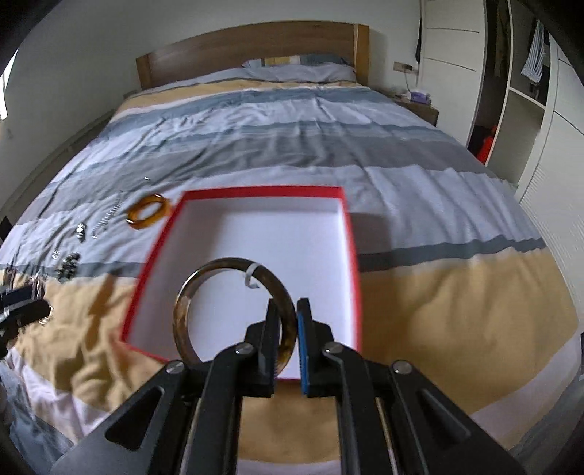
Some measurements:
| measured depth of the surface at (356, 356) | 67 mm |
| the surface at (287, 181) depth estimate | 325 mm |
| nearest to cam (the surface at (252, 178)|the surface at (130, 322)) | the surface at (130, 322) |
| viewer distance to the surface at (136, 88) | 1264 mm |
